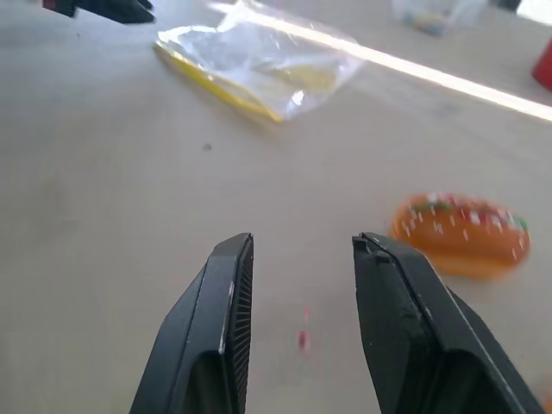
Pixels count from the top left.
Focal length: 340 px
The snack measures 5 centimeters across.
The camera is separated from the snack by 19 centimeters.
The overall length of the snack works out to 8 centimeters.
